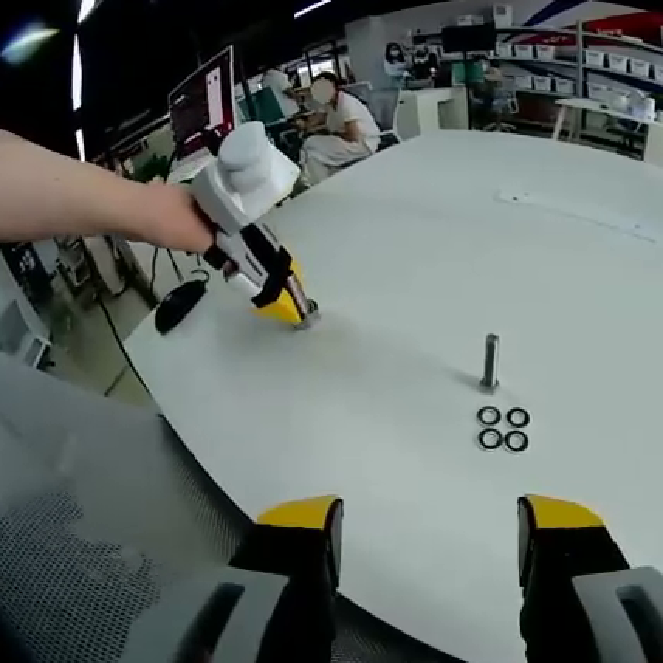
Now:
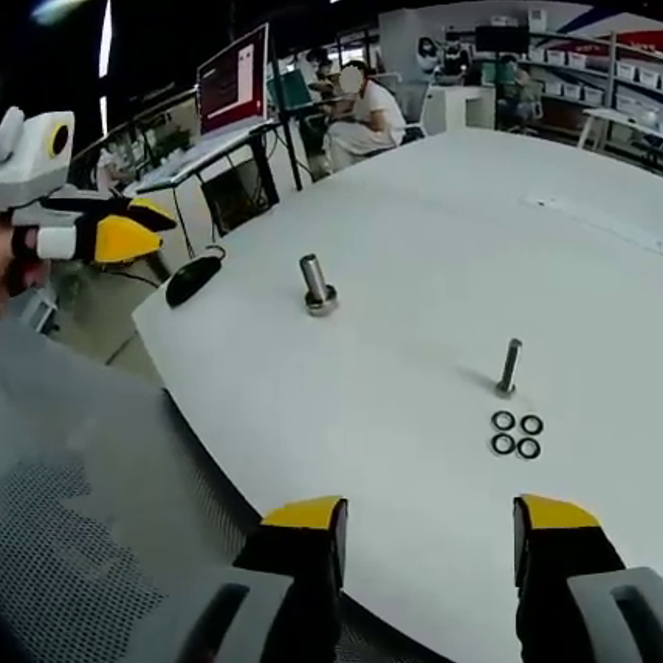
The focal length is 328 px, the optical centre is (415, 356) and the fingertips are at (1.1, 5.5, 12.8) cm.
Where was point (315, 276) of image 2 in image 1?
[295, 291]
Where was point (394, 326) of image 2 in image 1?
[376, 333]
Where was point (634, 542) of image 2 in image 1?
[630, 527]
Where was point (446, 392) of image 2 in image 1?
[431, 393]
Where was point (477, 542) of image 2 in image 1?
[470, 535]
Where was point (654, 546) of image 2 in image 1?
[651, 529]
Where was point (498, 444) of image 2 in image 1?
[485, 439]
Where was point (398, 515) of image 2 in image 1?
[392, 515]
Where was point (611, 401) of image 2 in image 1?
[597, 388]
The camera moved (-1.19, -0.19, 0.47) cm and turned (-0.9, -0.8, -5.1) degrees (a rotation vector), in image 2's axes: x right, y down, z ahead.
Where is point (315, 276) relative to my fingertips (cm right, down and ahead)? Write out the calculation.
Same point in image 1: (295, 291)
Lens distortion: small
Corrected for the turn = (295, 291) rotated by (0.9, 0.8, 5.1) degrees = (306, 276)
Disparity in x = 306 - 315 = -9 px, too small to triangulate
Estimated depth ≈ 31.9 cm
Right of the camera ≈ -10.3 cm
Down from the camera ≈ -8.2 cm
From the fingertips = (right, down, depth) - fingertips = (-10.3, -8.2, 31.9) - (1.1, 5.5, 12.8) = (-11.4, -13.7, 19.1) cm
If I closed now, would that point be between the fingertips? no
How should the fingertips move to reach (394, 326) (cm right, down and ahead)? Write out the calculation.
Same point in image 1: (376, 333)
Lens distortion: small
Corrected for the turn = (376, 333) rotated by (0.9, 0.8, 5.1) degrees = (383, 325)
Disparity in x = 383 - 394 = -11 px
Pixels from centre = 383 - 415 = -32 px
Depth = (focal length × move right - pixels from centre × move ahead) / disparity = (328 × (-1.19) - (-32) × 0.47) / (-11) = (-390.32 - (-15.04)) / (-11) = -375.28 / (-11) = 34.1 cm
Right of the camera = (x - centre x) × depth / focal length = (394 - 415) × 34.1 / 328 = -2.2 cm
Down from the camera = (y - centre y) × depth / focal length = (326 - 356) × 34.1 / 328 = -3.1 cm
From the fingertips = (right, down, depth) - fingertips = (-2.2, -3.1, 34.1) - (1.1, 5.5, 12.8) = (-3.3, -8.6, 21.3) cm
If I closed now, would that point be between the fingertips? no
